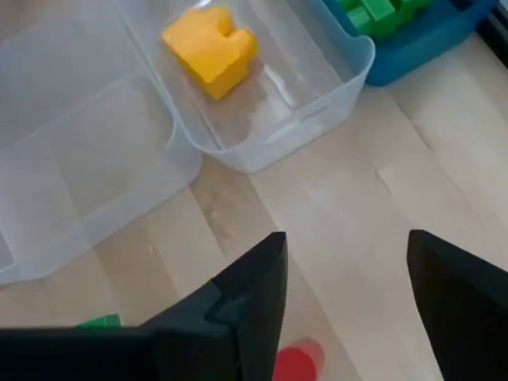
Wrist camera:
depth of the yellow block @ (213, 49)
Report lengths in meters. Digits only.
0.306
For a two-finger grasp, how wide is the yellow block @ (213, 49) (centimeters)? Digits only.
7.4
